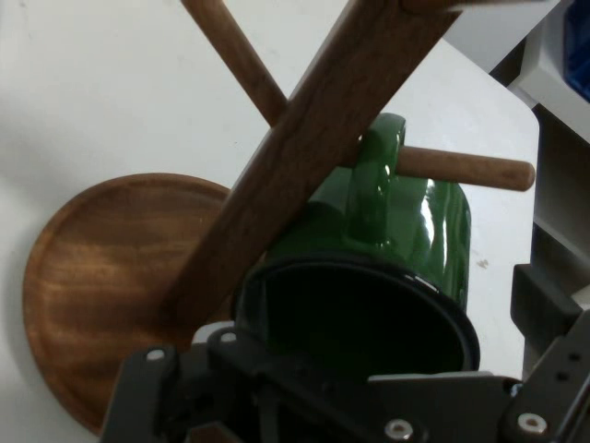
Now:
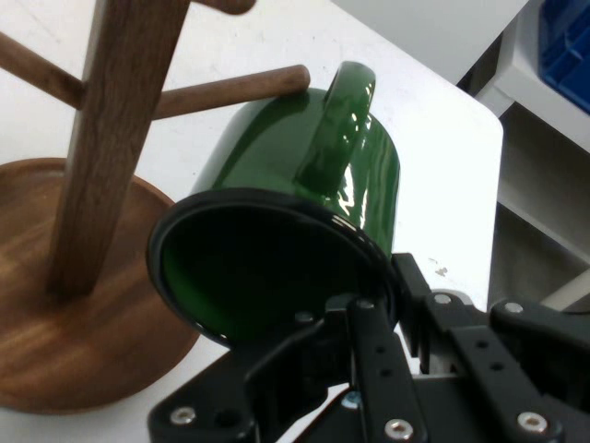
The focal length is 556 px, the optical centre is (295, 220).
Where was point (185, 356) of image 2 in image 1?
hidden
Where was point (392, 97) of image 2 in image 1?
[431, 83]
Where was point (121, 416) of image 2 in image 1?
hidden
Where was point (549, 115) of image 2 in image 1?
[572, 120]
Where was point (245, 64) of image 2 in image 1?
[287, 37]
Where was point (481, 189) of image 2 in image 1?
hidden
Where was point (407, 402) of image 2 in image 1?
on the gripper
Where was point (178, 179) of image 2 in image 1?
[221, 148]
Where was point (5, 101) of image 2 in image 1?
[46, 54]
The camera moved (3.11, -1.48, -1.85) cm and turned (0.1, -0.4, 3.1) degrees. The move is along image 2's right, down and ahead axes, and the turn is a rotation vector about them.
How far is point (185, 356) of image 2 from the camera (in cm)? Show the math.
In image 1: hidden, so can't triangulate
Depth by eye ≈ 30.1 cm
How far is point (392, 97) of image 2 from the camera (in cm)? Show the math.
In image 1: (431, 83)
Lens distortion: small
Corrected for the turn = (431, 83) rotated by (-0.1, 0.4, -3.1) degrees = (427, 77)
Parallax in x = 427 − 392 = 35 px
Pixels from centre = 427 − 295 = 132 px
Depth = (focal length × move right − pixels from centre × move ahead) / parallax = (556 × 3.11 − 132 × (-1.85)) / 35 = (1729.16 − (-244.2)) / 35 = 1973.36 / 35 = 56.4 cm
